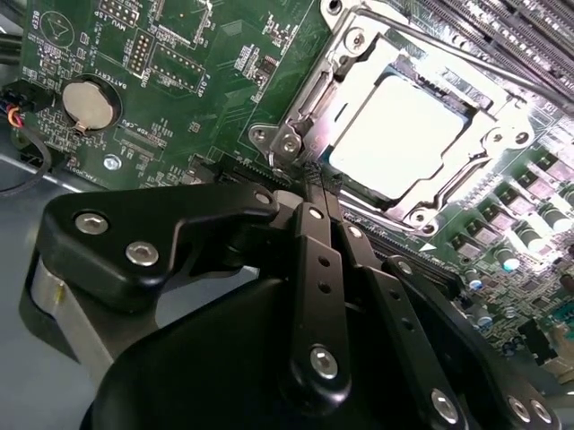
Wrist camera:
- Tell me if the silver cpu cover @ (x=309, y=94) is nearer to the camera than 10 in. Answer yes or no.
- yes
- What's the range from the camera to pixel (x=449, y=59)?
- ~129 mm
